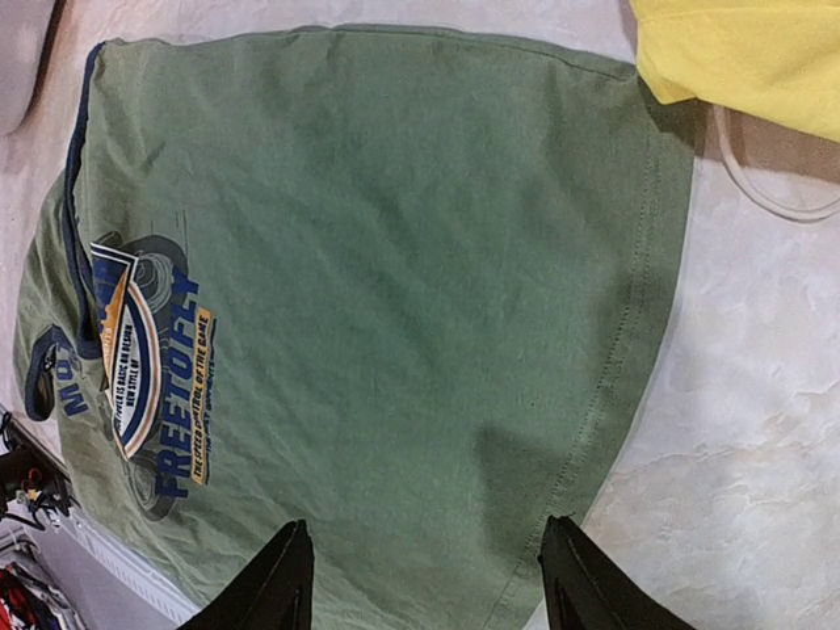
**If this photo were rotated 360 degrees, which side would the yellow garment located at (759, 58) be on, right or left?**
Right.

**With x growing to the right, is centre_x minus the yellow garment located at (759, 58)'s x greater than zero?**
No.

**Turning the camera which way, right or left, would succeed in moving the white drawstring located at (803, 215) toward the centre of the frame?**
Right.

